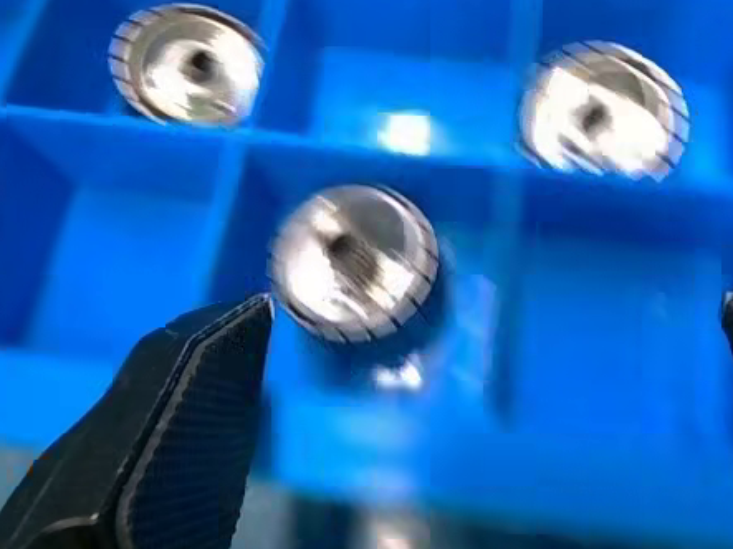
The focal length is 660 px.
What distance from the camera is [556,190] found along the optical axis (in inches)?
5.48

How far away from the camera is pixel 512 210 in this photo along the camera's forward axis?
13.8cm

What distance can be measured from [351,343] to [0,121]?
0.09 metres

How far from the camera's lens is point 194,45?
16.9cm

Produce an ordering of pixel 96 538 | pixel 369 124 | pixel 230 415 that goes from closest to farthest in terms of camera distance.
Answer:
pixel 96 538 → pixel 230 415 → pixel 369 124

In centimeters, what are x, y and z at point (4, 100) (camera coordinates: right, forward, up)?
(-8.2, 15.2, 4.0)

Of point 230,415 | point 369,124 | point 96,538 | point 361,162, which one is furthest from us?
point 369,124

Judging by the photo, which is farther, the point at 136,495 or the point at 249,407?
the point at 249,407

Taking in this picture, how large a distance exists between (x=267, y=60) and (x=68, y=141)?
4.9 cm

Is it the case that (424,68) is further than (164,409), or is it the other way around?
(424,68)

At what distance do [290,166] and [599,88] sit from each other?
0.07 m

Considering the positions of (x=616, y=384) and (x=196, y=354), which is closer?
(x=196, y=354)

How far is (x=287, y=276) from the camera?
145mm

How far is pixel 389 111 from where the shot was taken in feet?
0.58

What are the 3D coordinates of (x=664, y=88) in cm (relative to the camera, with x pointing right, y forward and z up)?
(6.9, 14.4, 4.3)

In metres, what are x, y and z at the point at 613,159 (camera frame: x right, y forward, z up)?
(0.056, 0.143, 0.026)

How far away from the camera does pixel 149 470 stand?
2.57 inches

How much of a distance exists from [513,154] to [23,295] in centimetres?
12.1

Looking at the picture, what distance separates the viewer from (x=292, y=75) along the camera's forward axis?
166mm

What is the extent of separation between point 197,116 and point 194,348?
0.10m

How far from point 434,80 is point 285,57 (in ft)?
0.14

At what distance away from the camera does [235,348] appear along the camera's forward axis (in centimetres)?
8.9

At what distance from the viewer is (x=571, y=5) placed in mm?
154
